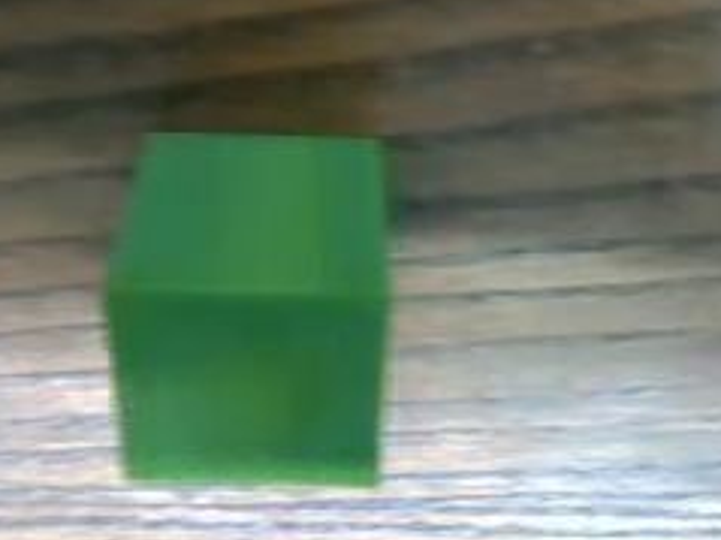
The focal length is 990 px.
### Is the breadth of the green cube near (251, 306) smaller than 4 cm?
Yes.

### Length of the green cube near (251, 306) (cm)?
About 3.6 cm.

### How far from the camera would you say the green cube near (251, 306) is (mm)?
About 88 mm.

